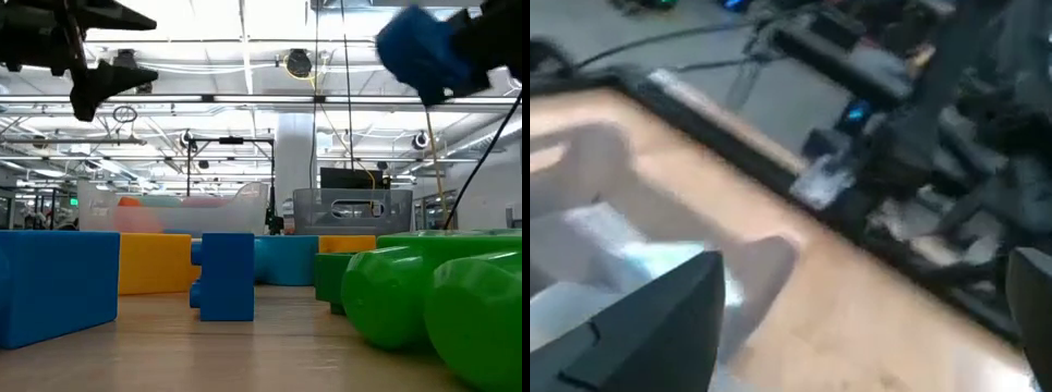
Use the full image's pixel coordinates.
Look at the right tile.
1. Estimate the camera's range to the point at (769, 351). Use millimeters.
438 mm
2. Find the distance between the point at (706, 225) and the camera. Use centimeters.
44.2 cm
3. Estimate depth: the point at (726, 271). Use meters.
0.435 m
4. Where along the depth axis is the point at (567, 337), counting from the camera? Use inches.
2.8 in
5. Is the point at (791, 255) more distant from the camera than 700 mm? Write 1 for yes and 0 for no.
0
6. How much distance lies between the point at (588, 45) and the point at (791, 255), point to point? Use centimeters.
323.9 cm
